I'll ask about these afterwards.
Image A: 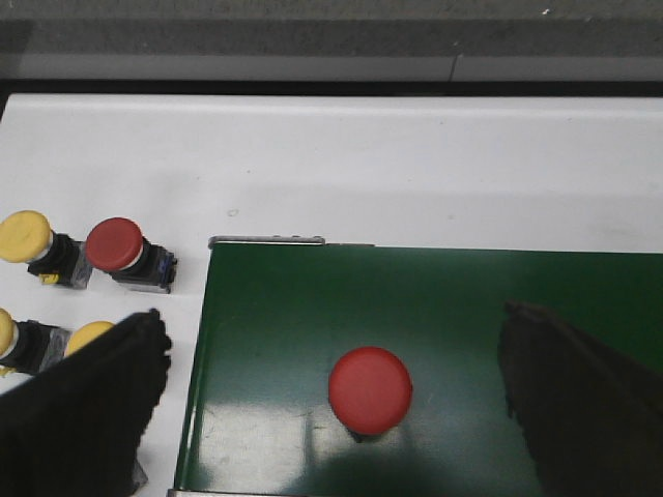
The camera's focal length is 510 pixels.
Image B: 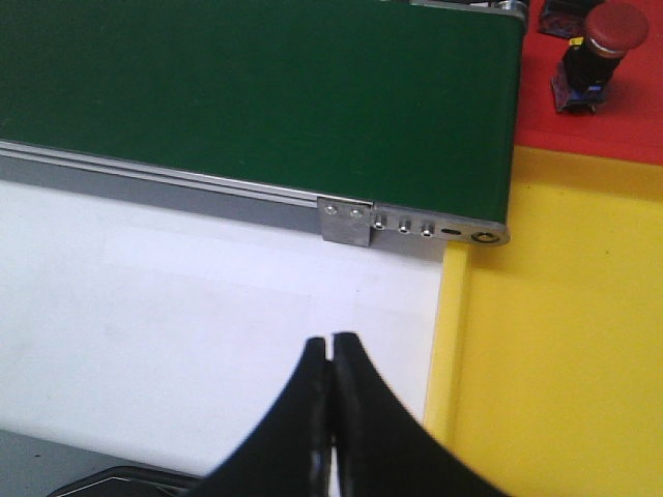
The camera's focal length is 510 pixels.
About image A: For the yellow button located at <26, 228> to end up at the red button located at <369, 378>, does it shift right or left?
Right.
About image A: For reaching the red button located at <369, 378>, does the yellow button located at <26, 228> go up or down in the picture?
Down.
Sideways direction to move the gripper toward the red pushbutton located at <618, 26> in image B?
Right.
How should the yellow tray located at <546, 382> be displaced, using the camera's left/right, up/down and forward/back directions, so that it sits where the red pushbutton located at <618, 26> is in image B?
Right: 4.3 centimeters / up: 21.9 centimeters / back: 0.3 centimeters.
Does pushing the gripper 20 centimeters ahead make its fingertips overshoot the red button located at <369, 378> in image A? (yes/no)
Yes.
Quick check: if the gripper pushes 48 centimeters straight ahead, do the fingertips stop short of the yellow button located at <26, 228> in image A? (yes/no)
No.
